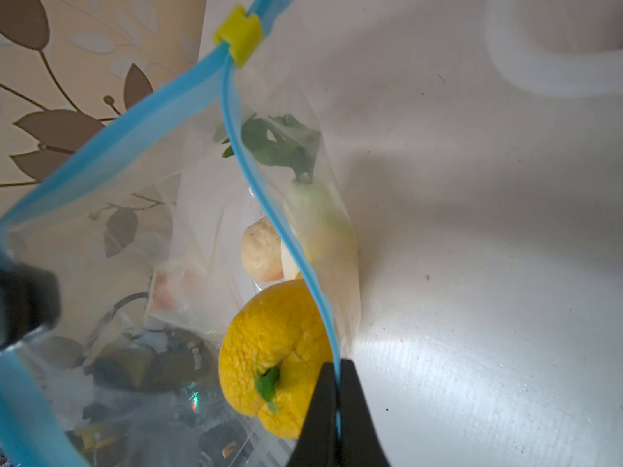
The camera sees the spot at <33, 108> at a depth of 53.1cm.
The camera sees the spot at <451, 340> at a depth of 20.0cm.
The camera sees the spot at <301, 356> at a depth of 11.4cm.
The camera sees the spot at <470, 125> at a depth of 19.6cm.
The camera sees the spot at <398, 207> at a depth of 23.8cm.
